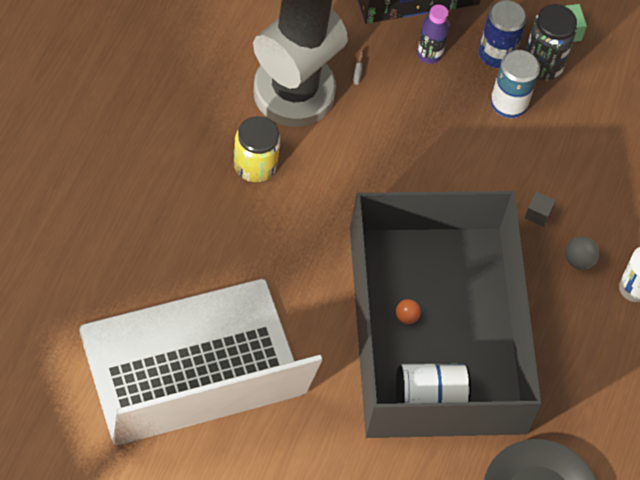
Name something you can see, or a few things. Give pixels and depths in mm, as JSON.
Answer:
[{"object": "bottle", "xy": [433, 35], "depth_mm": 3266}, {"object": "can", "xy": [433, 383], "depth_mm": 2952}]

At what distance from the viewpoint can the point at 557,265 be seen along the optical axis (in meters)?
3.16

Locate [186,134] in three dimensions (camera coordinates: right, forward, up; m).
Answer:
(-0.229, 3.227, 0.181)

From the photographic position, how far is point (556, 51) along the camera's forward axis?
3.26m

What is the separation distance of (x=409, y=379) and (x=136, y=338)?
1.456ft

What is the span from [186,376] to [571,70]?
0.92m

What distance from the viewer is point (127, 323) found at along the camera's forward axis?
119.32 inches

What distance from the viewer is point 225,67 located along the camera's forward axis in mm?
3300

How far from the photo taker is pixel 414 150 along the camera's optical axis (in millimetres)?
3249

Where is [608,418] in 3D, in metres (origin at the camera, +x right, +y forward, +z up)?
(0.464, 3.031, -0.287)

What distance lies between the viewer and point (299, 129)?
3251 mm

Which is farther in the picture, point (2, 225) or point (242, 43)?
point (242, 43)

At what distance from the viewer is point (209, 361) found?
118.45 inches

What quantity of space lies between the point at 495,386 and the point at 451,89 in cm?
57.5

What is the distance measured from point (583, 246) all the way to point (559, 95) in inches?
13.37

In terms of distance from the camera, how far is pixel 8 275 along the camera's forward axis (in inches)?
120.81

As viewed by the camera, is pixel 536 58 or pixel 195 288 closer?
pixel 195 288
